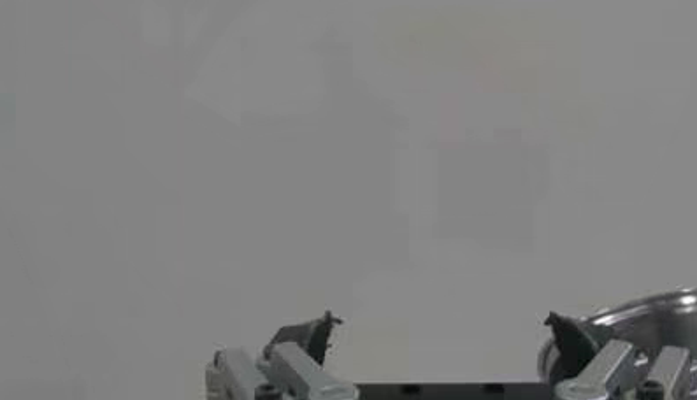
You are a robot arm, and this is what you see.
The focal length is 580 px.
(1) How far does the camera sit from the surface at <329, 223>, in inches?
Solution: Looks like 26.4 inches.
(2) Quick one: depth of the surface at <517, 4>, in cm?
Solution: I'd say 63.9 centimeters.
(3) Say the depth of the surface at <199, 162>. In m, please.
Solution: Roughly 0.668 meters.
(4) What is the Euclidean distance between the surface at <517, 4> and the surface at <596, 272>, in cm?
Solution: My estimate is 32.9 centimeters.
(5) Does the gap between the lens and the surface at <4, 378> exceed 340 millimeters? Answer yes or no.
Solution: Yes
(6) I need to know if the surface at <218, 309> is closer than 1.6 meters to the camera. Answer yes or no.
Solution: Yes
